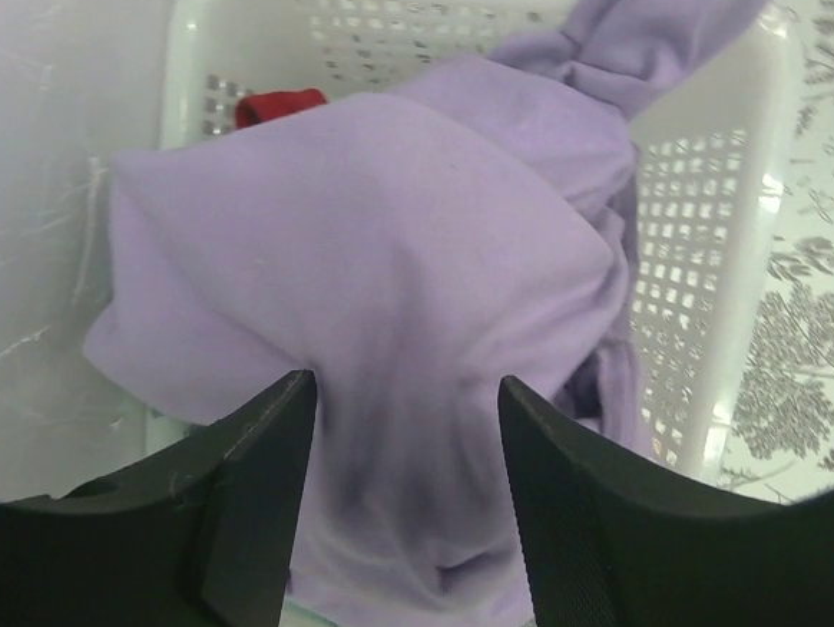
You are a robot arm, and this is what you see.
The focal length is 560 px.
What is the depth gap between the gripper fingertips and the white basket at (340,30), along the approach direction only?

191 millimetres

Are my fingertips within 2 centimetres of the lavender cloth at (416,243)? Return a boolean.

false

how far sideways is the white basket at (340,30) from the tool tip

31 millimetres left

